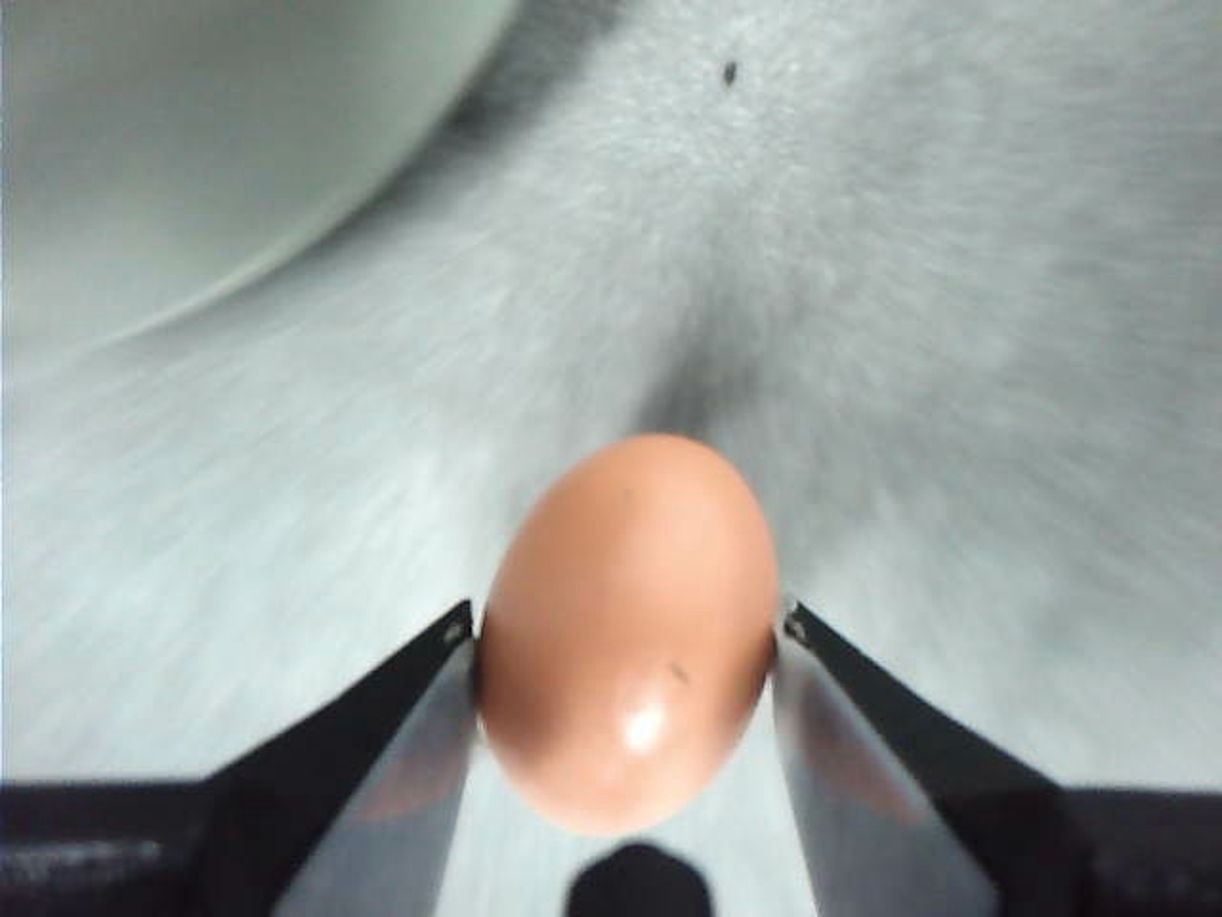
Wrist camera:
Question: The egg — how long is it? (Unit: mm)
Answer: 55

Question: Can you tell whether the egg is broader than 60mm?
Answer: No.

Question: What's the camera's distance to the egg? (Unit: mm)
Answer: 106

